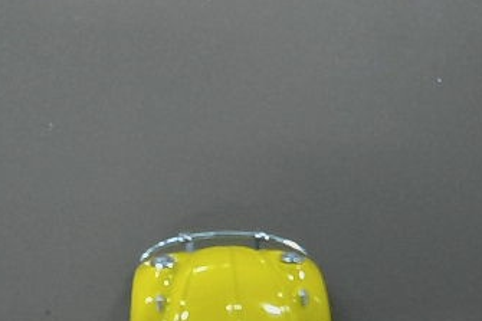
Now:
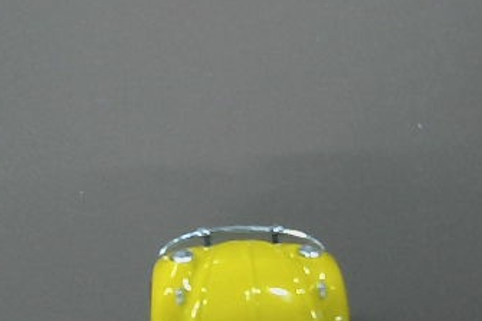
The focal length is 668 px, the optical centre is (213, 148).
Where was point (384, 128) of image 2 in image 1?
[399, 82]
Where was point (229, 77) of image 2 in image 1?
[229, 5]
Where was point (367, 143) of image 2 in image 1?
[378, 96]
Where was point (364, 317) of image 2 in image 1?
[360, 291]
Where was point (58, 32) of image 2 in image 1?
out of view
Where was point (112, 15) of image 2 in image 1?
out of view
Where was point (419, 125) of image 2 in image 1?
[437, 82]
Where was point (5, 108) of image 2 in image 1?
out of view
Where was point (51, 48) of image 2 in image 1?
out of view
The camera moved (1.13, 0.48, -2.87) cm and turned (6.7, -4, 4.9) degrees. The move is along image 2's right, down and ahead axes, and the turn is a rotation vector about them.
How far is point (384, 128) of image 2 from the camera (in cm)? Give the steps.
Match in image 1: (399, 82)
Lens distortion: small
Corrected for the turn = (399, 82) rotated by (-6.7, 4, -4.9) degrees = (446, 142)
Disparity in x = 446 - 384 = 62 px
Pixels from centre = 446 - 213 = 233 px
Depth = (focal length * move right - pixels from centre * move ahead) / disparity = (668 * 1.13 - 233 * (-2.87)) / 62 = (754.84 - (-668.71)) / 62 = 1423.55 / 62 = 23.0 cm
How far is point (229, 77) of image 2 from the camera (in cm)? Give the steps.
Match in image 1: (229, 5)
Lens distortion: small
Corrected for the turn = (229, 5) rotated by (-6.7, 4, -4.9) degrees = (266, 82)
Disparity in x = 266 - 229 = 37 px
Pixels from centre = 266 - 213 = 53 px
Depth = (focal length * move right - pixels from centre * move ahead) / disparity = (668 * 1.13 - 53 * (-2.87)) / 37 = (754.84 - (-152.11)) / 37 = 906.95 / 37 = 24.5 cm
